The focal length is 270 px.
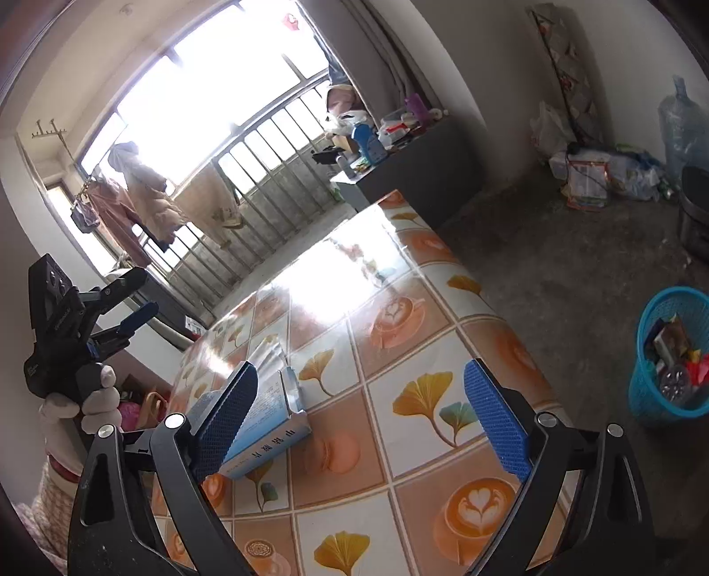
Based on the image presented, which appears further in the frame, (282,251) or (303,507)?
(282,251)

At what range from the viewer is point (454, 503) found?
0.412ft

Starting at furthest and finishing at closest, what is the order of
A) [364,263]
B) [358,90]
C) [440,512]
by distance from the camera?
[358,90] → [364,263] → [440,512]

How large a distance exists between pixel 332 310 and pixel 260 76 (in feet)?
8.320

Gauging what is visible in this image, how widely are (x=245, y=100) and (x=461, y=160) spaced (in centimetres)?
198.6

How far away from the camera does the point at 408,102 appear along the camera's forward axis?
3.098 feet

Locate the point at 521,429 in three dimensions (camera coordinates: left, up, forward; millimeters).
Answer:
(-49, -42, 65)

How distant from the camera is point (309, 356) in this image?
31.4 centimetres

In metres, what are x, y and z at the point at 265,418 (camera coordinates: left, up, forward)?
(0.093, -0.122, 0.232)

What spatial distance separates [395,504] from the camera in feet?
0.476

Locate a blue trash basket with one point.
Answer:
[669, 355]

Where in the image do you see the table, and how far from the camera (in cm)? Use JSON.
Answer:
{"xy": [399, 337], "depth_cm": 25.2}

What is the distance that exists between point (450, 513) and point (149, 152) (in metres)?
2.978

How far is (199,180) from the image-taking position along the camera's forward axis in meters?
1.878

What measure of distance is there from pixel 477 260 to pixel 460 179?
0.461m

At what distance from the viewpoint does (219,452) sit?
7.4cm

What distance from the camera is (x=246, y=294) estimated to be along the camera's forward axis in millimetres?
2122

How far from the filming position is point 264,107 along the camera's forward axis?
188.2 centimetres

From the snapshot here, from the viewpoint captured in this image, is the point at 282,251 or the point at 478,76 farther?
the point at 282,251
